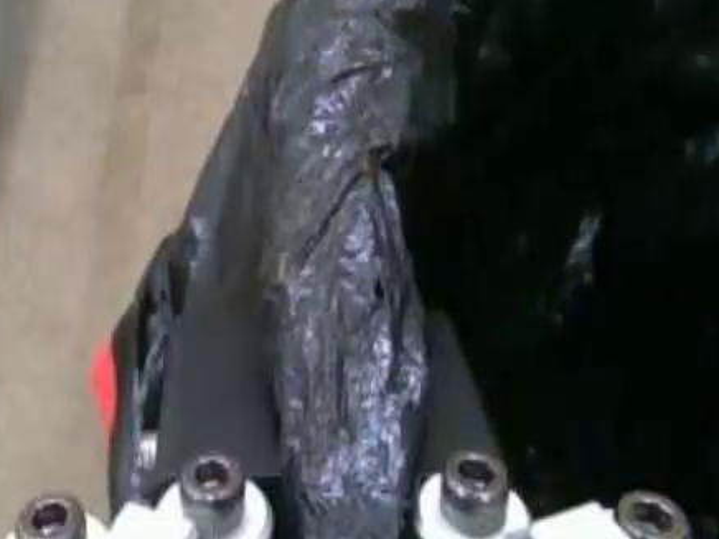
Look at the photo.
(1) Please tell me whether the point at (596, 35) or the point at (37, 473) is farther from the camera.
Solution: The point at (37, 473)
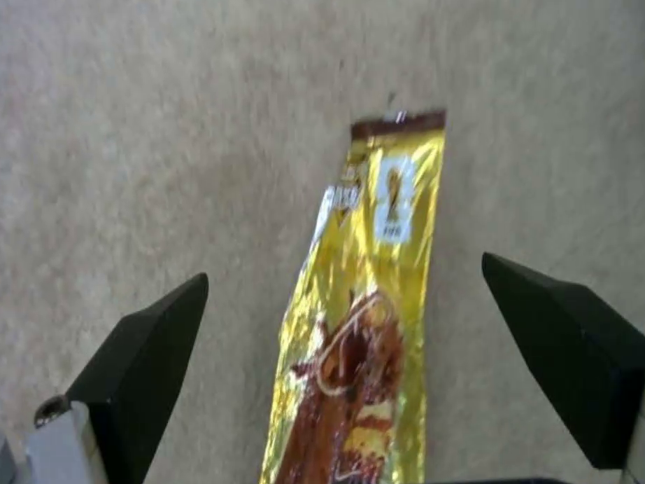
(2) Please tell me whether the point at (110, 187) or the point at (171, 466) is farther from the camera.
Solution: The point at (110, 187)
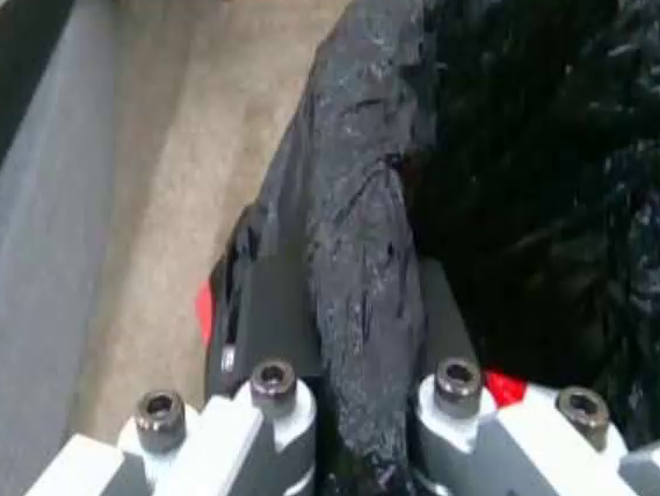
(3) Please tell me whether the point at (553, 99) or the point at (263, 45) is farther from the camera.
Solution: The point at (263, 45)
